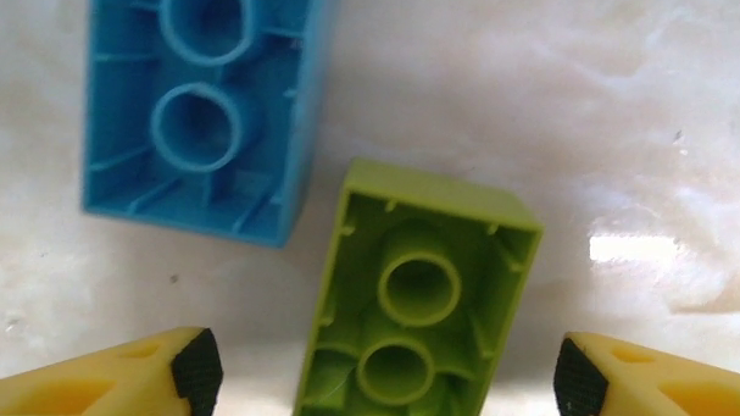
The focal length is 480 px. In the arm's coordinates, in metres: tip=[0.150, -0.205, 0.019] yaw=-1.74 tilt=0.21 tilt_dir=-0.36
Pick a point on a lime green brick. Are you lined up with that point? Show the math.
Lime green brick: at (432, 254)
Going straight down, the gripper lands at: (386, 353)
Gap right in the picture ≈ 0.007 m
Gap up in the picture ≈ 0.026 m
Picture right, in the arm's axes = (cos(yaw), sin(yaw)) = (cos(-1.74), sin(-1.74)) = (-0.168, -0.986)
Picture up, in the arm's axes = (-sin(yaw), cos(yaw)) = (0.986, -0.168)
Move = gap right * picture right + gap up * picture up = 0.007 * (-0.168, -0.986) + 0.026 * (0.986, -0.168) = (0.024, -0.011) m
New position = tip + move = (0.150, -0.205) + (0.024, -0.011) = (0.174, -0.216) m
Distance to move = sqrt(0.024^2 + (-0.011)^2) = 0.026 m
Lined up (within 0.02 m)? 0.026 >= 0.02, so no
